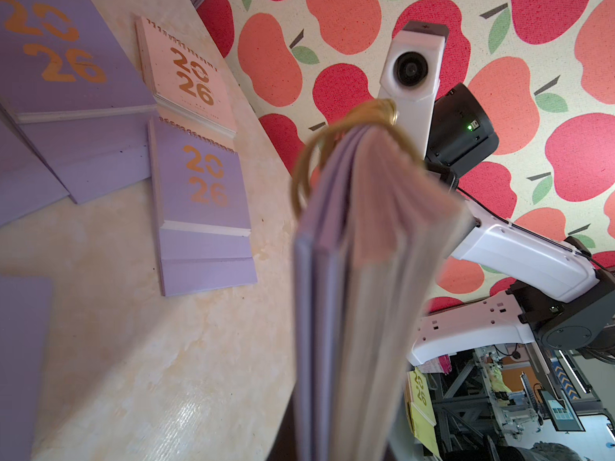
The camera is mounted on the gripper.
Prompt: Give me the depth of the surface at (442,135).
A) 36 centimeters B) 58 centimeters C) 23 centimeters
Response: C

Prompt: Is the camera closer to the surface at (166,15) than to the surface at (103,323)?
A) No B) Yes
Response: A

Prompt: Does the camera see the surface at (342,107) from a shorter distance than the surface at (275,403)?
A) No B) Yes
Response: A

Prompt: Could you tell me how far apart the surface at (342,107) and the surface at (275,403) really are?
A) 95 centimeters B) 58 centimeters
Response: B

Prompt: Need to know if the surface at (184,111) is further from the camera than the surface at (468,107).
A) Yes B) No
Response: A

